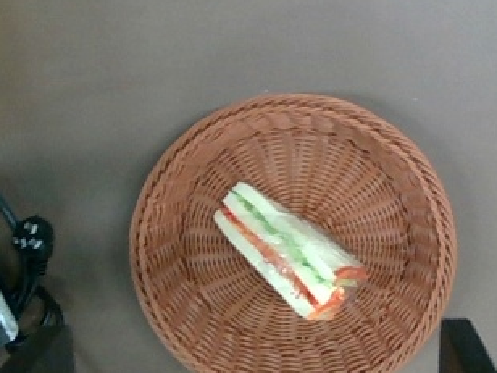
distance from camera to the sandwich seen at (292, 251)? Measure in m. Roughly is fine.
roughly 0.52 m
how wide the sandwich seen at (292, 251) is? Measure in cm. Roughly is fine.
roughly 6 cm
